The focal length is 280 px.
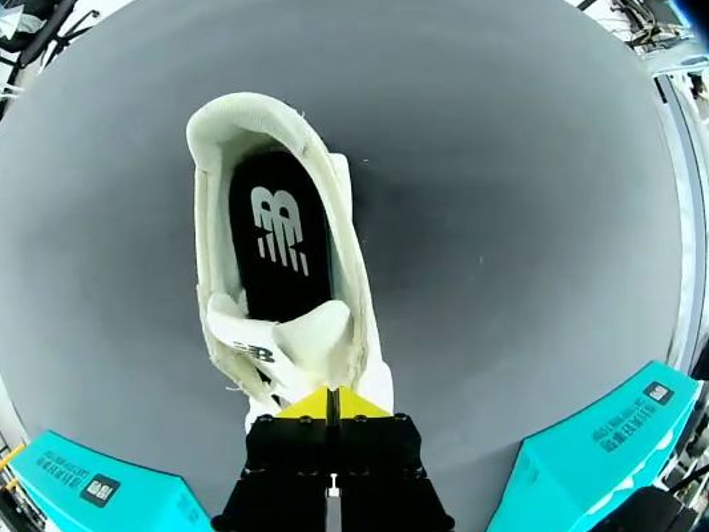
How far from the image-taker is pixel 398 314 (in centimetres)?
21.7

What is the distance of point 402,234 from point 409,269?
0.027 metres

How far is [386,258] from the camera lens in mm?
212

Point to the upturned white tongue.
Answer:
(283, 347)

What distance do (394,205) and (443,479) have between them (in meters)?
0.297

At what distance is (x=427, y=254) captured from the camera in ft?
0.703

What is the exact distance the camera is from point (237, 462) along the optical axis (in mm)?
221

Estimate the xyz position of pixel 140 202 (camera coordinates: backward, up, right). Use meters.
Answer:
(-0.193, 0.060, -0.189)

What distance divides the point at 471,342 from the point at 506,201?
0.126 meters

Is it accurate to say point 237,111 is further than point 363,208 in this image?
No

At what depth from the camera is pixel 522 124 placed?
212 millimetres

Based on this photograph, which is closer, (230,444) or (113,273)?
(113,273)

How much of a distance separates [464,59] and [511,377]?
0.313 meters

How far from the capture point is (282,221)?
16.7cm

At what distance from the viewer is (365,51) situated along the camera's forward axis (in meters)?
0.196

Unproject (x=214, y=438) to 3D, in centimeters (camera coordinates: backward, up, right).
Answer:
(-21.7, -17.2, -13.8)

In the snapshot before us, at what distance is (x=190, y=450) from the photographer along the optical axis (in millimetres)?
217

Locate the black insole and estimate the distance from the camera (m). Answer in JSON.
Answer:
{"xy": [277, 241], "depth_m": 0.169}

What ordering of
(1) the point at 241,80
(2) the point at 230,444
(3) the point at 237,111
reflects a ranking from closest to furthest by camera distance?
(3) the point at 237,111, (1) the point at 241,80, (2) the point at 230,444
